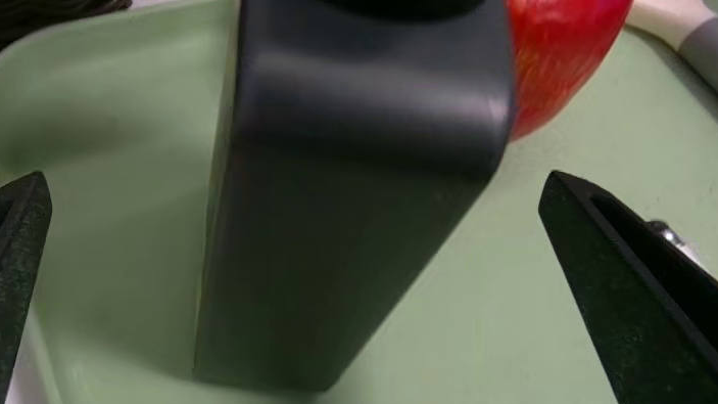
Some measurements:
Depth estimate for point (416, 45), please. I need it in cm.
About 8.1 cm
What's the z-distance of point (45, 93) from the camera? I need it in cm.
About 18.0 cm
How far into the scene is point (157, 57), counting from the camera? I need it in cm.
About 20.0 cm
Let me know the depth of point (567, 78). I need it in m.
About 0.176 m
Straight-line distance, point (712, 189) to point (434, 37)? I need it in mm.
About 181 mm
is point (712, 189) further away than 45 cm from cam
No
